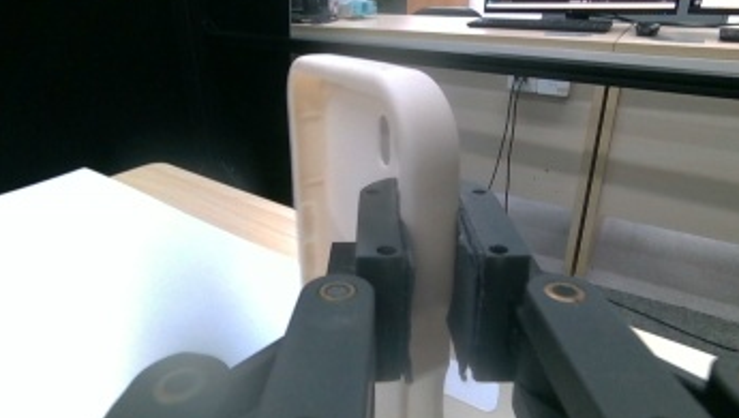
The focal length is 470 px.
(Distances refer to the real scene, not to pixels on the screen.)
Tell me the distance between pixel x=701, y=88 and pixel x=243, y=146. A rough figure will do. -> I get 1.3 m.
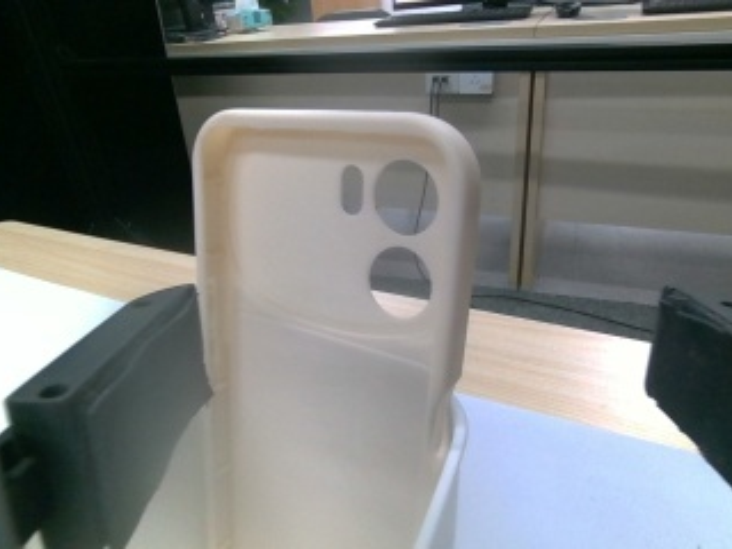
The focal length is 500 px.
Tell me the distance between the case @ x=337, y=332 and pixel x=504, y=211. A rough figure will do. -> I get 1.3 m.
